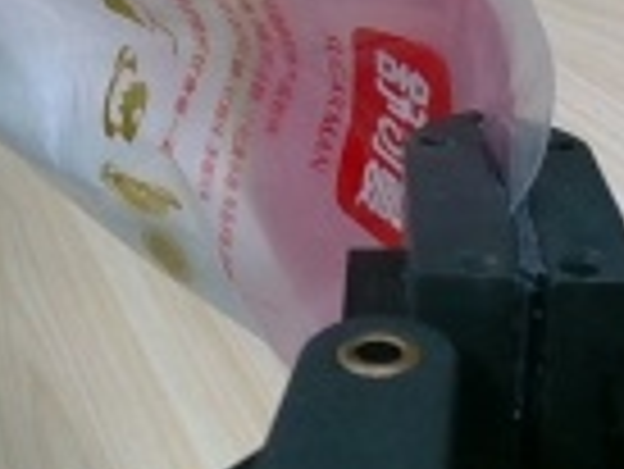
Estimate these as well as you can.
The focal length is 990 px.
The actual distance between pixel (x=25, y=188) and pixel (x=571, y=220) is close to sixteen inches.
Seen from the camera, pixel (x=571, y=220) lies at a depth of three inches.
Relative to the camera, pixel (x=25, y=188) is deeper than pixel (x=439, y=357) by fifteen inches.
distance from pixel (x=567, y=120) to pixel (x=617, y=307) is roughly thirteen inches
From where the picture was taken, pixel (x=489, y=448) is about three inches away.
The camera is separated from pixel (x=617, y=307) by three inches.
